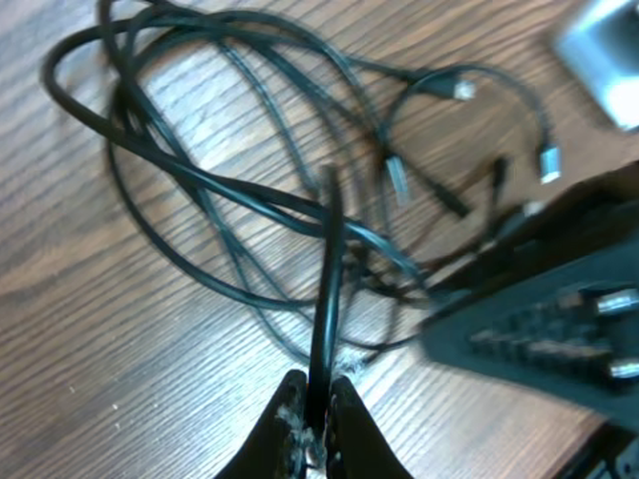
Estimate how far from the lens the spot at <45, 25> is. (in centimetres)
The camera is 18.9 cm from the spot at <45, 25>.

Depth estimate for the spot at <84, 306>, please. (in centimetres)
The depth is 21.0 cm.

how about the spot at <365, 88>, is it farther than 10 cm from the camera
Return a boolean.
True

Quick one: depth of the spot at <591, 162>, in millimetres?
It's 328 mm away.

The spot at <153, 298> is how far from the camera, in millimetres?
Maybe 221 mm.

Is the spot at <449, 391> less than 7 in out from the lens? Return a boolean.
False

